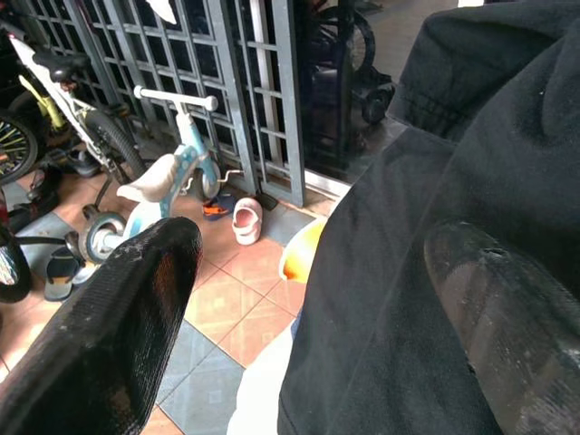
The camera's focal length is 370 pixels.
- gripper opening for the small pink shoe: 10cm.
- distance from camera to the small pink shoe: 119cm.
- the small pink shoe span: 16cm.
